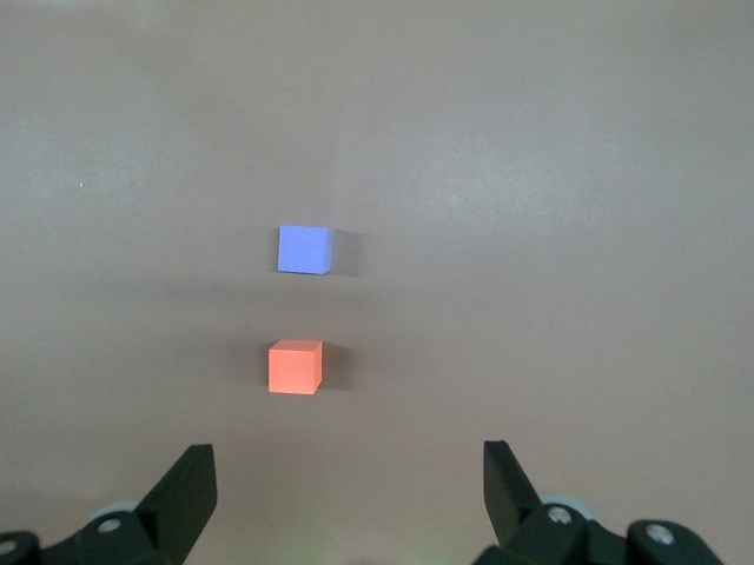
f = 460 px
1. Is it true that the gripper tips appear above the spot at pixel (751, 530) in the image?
Yes.
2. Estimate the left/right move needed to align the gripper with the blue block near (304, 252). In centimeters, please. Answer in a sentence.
The arm's lateral step to align the jaws with the blue block near (304, 252) is 8 centimeters to the left.
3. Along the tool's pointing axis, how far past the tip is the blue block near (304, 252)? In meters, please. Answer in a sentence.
The axial distance from the jaws to the blue block near (304, 252) is 0.44 meters.
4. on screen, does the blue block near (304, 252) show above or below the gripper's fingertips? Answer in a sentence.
In the image, the blue block near (304, 252) is above the gripper's fingertips.
